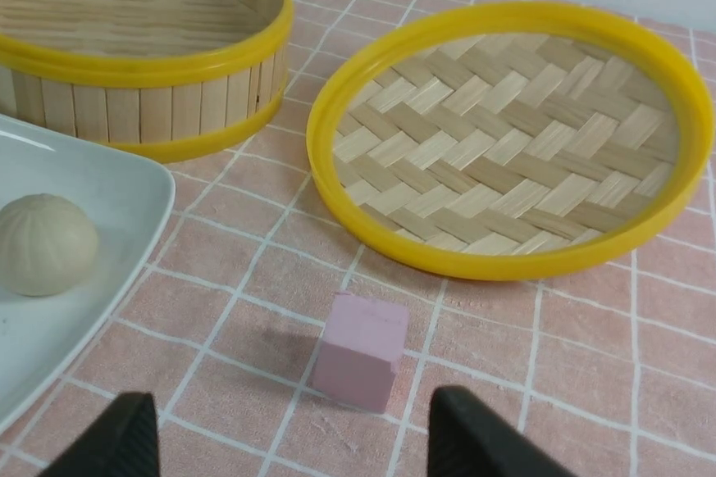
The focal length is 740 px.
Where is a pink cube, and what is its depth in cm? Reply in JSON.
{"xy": [364, 333], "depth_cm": 31.8}
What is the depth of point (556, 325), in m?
0.381
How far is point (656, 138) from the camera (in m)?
0.423
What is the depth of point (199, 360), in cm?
34.4
